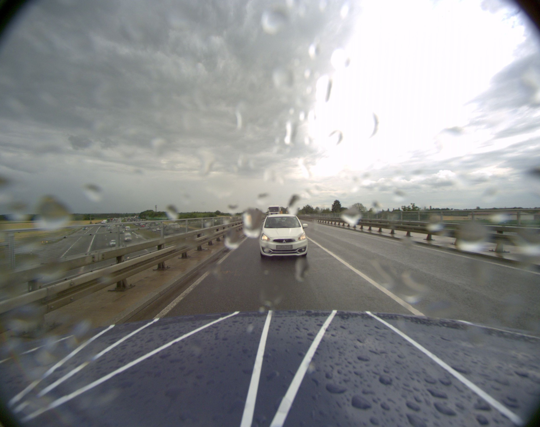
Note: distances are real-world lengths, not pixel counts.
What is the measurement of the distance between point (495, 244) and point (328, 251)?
5049 mm

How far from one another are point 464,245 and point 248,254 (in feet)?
29.3

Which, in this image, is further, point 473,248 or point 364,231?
point 364,231

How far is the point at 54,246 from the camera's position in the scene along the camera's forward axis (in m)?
3.47

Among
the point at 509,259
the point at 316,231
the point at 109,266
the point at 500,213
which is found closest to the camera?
the point at 109,266

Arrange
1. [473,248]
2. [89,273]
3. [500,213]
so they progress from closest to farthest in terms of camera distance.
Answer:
[89,273]
[473,248]
[500,213]

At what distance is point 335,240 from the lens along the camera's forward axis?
10.7 m

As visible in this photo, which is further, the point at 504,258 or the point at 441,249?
the point at 441,249

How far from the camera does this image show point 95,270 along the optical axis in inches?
124

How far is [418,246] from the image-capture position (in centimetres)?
811

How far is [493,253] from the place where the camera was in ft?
20.8

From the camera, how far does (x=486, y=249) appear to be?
696 centimetres

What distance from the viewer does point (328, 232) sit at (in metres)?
14.7

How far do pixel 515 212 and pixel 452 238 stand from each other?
12.3 feet

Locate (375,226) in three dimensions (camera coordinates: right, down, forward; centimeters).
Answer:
(705, 77, 1280)

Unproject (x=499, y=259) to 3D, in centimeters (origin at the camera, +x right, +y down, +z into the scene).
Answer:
(681, 131, 565)

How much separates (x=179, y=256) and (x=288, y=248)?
11.1ft

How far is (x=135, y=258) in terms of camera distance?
4.07 metres

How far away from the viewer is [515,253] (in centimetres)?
632

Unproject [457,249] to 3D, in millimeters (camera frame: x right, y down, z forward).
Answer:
(6961, 1274, 7088)

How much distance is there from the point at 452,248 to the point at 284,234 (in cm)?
668

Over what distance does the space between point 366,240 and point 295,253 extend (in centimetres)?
584

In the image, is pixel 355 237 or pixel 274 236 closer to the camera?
pixel 274 236
